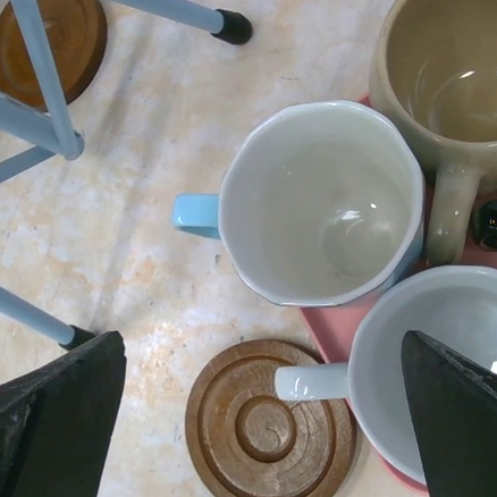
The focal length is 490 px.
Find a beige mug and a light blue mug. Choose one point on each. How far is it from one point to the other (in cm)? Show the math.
Beige mug: pixel (490, 67), depth ≈ 26.1 cm
Light blue mug: pixel (313, 212), depth ≈ 27.2 cm
Difference in the image plane ≈ 12.1 cm
Depth difference = 27.2 − 26.1 = 1.1 cm
Total distance = √(difference in the image plane² + depth difference²) = √(12.1² + 1.1²) = 12.1 cm
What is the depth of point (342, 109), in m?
0.19
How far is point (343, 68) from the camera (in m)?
0.31
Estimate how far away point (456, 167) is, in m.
0.21
